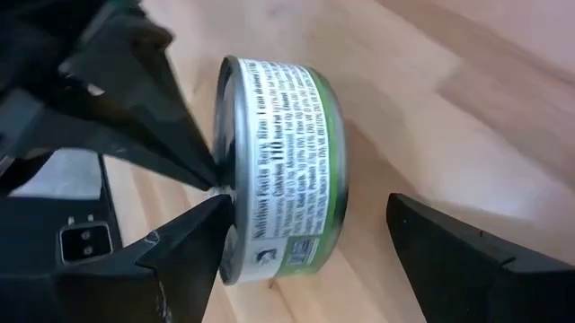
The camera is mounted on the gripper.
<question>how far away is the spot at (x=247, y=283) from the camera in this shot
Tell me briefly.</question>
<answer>It's about 6.8 inches away.</answer>
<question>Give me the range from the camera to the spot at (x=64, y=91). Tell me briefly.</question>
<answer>That's 4.7 inches.</answer>
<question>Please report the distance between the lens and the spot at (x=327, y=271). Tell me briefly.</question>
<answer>5.3 inches.</answer>
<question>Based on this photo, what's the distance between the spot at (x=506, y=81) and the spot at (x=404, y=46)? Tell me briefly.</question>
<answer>About 1.5 inches.</answer>
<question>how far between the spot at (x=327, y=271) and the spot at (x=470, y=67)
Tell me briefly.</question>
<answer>Approximately 3.9 inches.</answer>
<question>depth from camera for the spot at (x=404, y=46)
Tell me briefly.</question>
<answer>4.5 inches.</answer>
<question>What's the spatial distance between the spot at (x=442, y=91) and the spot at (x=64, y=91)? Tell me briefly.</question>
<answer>5.8 inches or so.</answer>
